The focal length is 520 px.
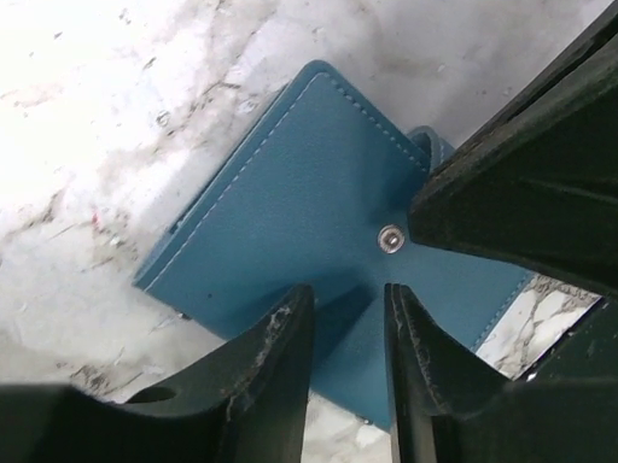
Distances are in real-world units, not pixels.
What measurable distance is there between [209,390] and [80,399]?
1.63 inches

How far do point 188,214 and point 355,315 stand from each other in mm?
58

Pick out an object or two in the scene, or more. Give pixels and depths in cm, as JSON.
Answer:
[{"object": "snap", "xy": [388, 241], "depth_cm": 15.5}]

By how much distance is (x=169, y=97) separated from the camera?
14.8 centimetres

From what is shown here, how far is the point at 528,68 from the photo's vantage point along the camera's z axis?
7.10 inches

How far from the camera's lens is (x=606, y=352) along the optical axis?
22.3cm

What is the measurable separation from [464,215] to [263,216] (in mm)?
55

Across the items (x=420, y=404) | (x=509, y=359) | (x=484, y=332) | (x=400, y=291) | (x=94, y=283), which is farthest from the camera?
(x=509, y=359)

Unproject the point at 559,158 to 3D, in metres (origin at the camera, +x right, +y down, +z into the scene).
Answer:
(0.052, -0.015, 0.103)

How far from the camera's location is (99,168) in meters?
0.15

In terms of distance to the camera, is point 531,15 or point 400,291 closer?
point 400,291

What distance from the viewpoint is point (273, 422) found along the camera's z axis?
0.09 metres

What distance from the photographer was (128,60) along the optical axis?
0.470 feet

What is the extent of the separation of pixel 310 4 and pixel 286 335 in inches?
3.96

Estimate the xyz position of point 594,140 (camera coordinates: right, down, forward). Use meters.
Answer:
(0.056, -0.018, 0.097)

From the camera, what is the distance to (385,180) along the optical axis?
151 millimetres

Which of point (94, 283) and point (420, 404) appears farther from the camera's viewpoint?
point (94, 283)

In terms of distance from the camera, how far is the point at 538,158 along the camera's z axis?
0.10m
